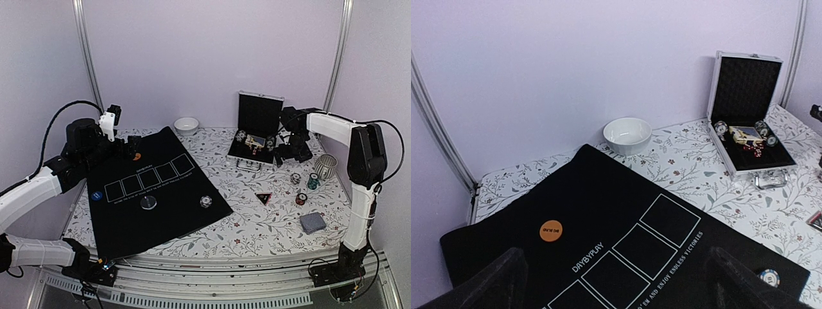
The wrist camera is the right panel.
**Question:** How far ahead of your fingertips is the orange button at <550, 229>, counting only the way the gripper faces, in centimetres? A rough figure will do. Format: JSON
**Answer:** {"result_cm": 24}

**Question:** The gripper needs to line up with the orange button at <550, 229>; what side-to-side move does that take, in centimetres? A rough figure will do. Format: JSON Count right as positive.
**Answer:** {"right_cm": -13}

